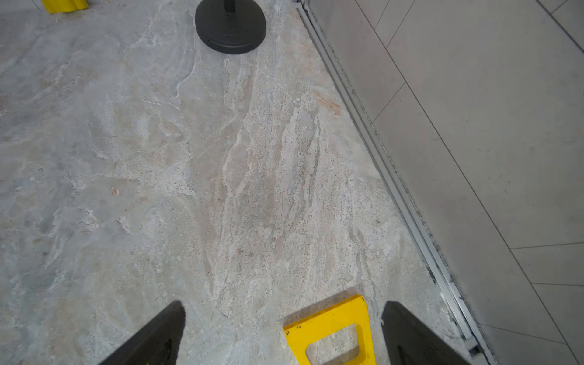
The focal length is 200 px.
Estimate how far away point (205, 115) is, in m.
0.30
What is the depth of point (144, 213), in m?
0.25
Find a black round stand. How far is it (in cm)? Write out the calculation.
Pixel: (230, 26)
Edges: (196, 27), (266, 27)
Apparent size = 266 - 196 = 70 px
Physical size ≈ 11.4 cm
Depth = focal length × physical size / apparent size = 200 × 11.4 / 70 = 32.6 cm
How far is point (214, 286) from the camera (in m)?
0.23
